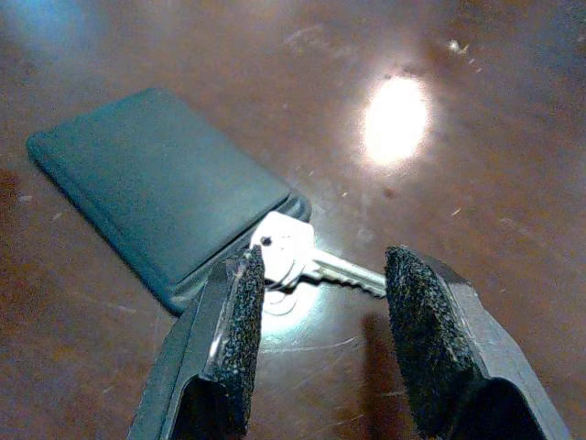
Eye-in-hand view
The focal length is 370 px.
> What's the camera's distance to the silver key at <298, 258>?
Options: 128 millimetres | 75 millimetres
128 millimetres
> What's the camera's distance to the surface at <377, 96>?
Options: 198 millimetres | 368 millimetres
198 millimetres
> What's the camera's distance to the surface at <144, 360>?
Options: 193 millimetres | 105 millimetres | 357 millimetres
105 millimetres
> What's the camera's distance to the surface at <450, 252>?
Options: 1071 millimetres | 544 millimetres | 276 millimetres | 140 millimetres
140 millimetres
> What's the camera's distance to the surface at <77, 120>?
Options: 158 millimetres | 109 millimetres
158 millimetres
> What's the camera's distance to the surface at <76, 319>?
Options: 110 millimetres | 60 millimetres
110 millimetres
